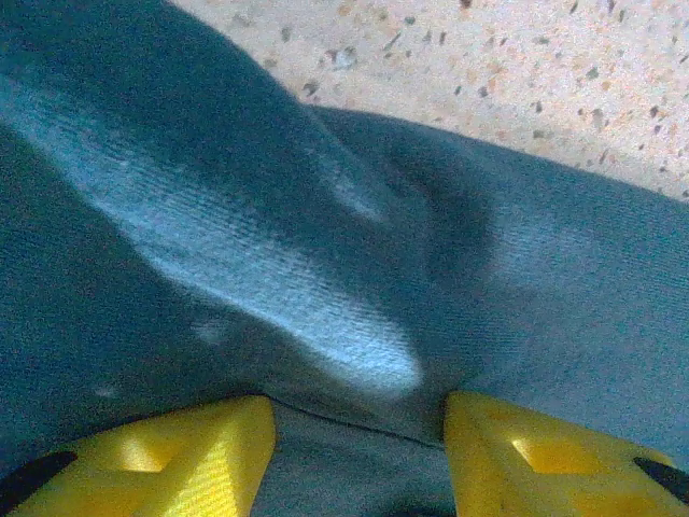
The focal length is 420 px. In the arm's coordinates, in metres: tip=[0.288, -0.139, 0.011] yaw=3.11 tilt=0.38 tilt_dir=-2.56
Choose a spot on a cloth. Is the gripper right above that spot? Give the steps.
Cloth: pixel (213, 237)
Where the gripper would land: (350, 411)
Gap right in the picture ≈ -0.026 m
Gap up in the picture ≈ 0.042 m
Picture right, in the arm's axes = (cos(yaw), sin(yaw)) = (cos(3.11), sin(3.11)) = (-1.000, 0.032)
Picture up, in the arm's axes = (-sin(yaw), cos(yaw)) = (-0.032, -1.000)
Move = gap right × picture right + gap up × picture up = -0.026 × (-1.000, 0.032) + 0.042 × (-0.032, -1.000) = (0.025, -0.043) m
Goal = tip + move = (0.288, -0.139) + (0.025, -0.043) = (0.313, -0.182) m
Distance to move = √(0.025² + (-0.043)²) = 0.050 m
Lined up (within 0.02 m)? 0.050 ≥ 0.02, so no
